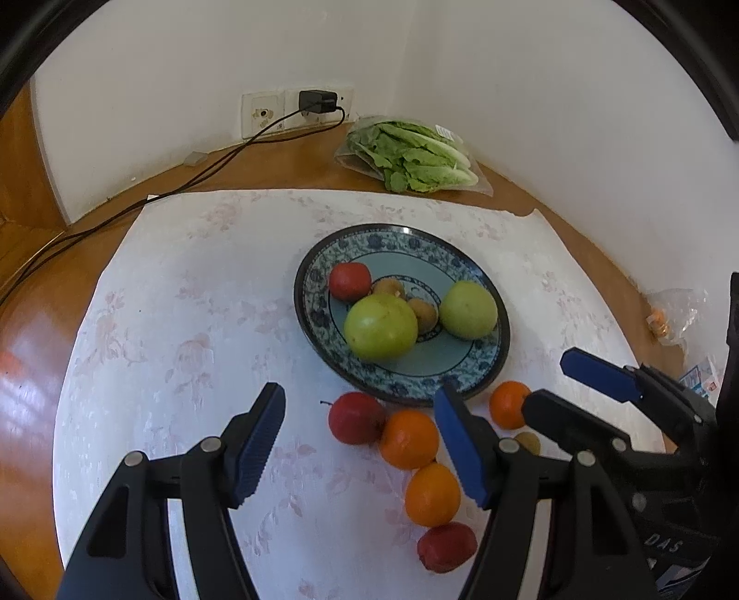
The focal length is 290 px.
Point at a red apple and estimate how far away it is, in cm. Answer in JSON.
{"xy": [356, 418], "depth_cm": 14.2}
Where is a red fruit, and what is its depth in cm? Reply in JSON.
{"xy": [447, 547], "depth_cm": 10.5}
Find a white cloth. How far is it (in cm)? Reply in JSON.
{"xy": [185, 323], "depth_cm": 18.4}
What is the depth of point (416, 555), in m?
0.12
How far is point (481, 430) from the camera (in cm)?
8.2
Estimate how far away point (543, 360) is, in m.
0.23
